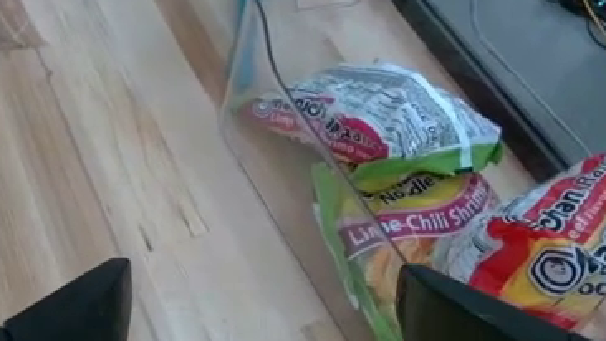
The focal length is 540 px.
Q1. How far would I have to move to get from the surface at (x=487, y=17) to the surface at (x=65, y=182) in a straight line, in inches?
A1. Straight line: 96.0 in.

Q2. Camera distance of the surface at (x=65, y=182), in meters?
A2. Approximately 0.290 m.

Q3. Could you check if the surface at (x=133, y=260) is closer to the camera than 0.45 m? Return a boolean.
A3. true

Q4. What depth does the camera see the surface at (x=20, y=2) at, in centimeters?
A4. Somewhere near 35.3 cm.

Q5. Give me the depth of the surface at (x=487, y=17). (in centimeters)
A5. It's about 245.9 cm away.

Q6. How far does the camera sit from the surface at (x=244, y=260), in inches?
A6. Looks like 12.1 in.

